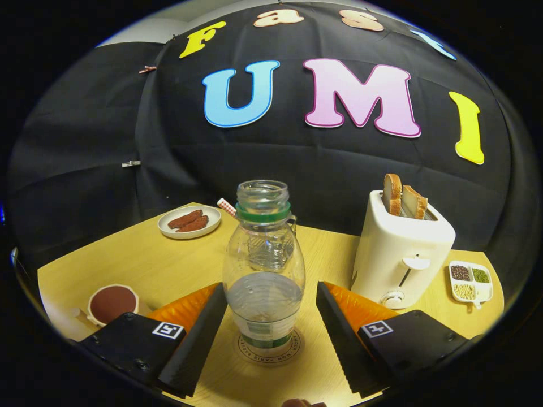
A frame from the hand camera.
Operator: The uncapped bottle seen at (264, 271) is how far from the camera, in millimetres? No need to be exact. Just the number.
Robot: 101
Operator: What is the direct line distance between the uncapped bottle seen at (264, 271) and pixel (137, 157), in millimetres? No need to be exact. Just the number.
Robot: 1066
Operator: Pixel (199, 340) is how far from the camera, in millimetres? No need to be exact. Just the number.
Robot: 65
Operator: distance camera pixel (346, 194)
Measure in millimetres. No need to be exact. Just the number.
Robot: 518
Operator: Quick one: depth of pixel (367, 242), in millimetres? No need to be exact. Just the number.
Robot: 235
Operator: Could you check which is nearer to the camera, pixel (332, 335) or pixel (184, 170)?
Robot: pixel (332, 335)
